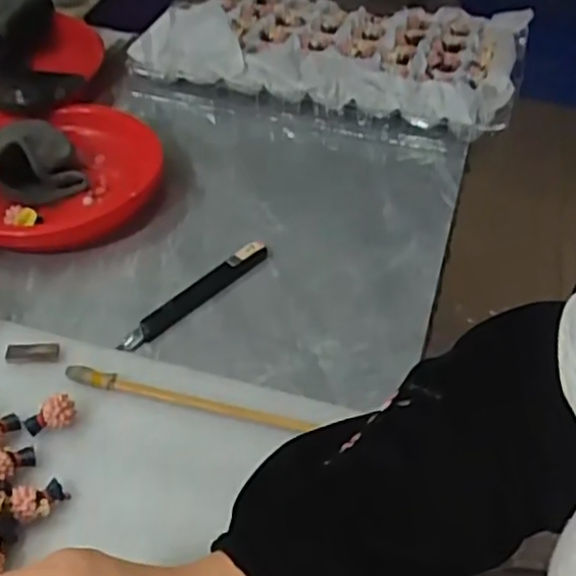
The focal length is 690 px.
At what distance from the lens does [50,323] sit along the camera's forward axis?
0.490 meters

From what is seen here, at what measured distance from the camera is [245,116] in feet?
2.339

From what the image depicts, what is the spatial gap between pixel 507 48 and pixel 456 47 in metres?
0.055

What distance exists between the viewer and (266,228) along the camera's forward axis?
22.96 inches

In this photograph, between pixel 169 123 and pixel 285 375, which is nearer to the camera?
pixel 285 375

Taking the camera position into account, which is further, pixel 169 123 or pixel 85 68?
pixel 85 68

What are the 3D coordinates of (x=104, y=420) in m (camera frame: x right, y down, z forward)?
(-0.114, 0.082, 0.430)

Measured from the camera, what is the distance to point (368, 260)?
1.775 ft

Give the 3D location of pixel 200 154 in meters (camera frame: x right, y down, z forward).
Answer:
(-0.082, -0.126, 0.650)

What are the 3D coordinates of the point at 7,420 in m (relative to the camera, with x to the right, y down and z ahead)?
(-0.170, 0.080, 0.422)

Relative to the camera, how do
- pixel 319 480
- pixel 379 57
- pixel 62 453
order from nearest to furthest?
pixel 319 480 → pixel 62 453 → pixel 379 57

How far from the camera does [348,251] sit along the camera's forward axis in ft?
1.807

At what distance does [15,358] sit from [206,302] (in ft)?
0.438

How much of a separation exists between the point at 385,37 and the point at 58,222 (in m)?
0.435

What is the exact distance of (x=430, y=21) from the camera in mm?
816

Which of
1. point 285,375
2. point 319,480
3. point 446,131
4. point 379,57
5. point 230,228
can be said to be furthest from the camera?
point 379,57

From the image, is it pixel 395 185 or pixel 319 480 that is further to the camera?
pixel 395 185

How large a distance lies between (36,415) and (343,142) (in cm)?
39.8

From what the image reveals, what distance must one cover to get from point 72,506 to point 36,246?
0.724 feet

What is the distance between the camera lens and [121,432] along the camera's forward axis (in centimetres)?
42.4

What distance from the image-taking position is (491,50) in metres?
0.739

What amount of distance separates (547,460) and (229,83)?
513mm

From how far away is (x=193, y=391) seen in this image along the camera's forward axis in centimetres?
44.2
